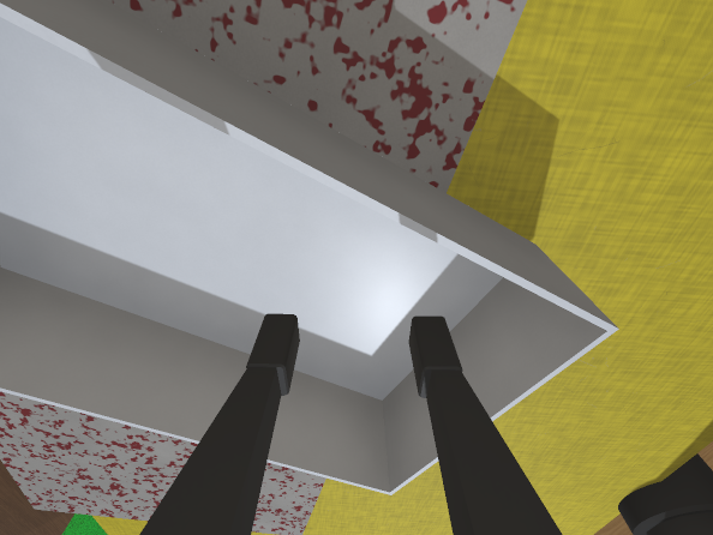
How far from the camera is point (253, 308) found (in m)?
0.172

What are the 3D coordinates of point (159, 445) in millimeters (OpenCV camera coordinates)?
(-159, 143, 255)

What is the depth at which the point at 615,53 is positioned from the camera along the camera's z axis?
0.375 feet

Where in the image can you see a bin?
(215, 238)

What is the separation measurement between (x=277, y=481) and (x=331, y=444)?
0.518 feet

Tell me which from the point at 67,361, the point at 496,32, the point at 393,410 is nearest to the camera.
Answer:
the point at 496,32

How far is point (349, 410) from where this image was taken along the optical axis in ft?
0.652

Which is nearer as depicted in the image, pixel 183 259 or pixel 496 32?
pixel 496 32

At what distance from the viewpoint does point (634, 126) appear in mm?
128

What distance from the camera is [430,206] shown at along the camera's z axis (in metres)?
0.106

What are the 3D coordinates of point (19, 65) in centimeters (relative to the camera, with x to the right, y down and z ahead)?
(-12.0, -7.2, 10.9)

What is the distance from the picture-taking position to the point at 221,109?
0.075 m

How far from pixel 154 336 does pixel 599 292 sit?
0.242 m

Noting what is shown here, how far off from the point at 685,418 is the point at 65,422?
1.509 feet

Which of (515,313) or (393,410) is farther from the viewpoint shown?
(393,410)

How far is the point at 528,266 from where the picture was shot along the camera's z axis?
0.111m

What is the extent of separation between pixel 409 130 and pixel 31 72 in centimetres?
14.0

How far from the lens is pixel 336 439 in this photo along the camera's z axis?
7.09 inches
